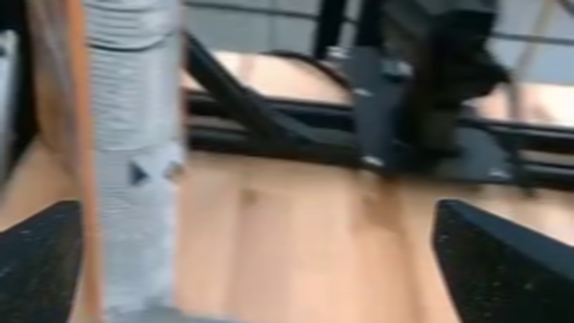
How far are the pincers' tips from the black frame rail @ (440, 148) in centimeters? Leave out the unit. 42.8
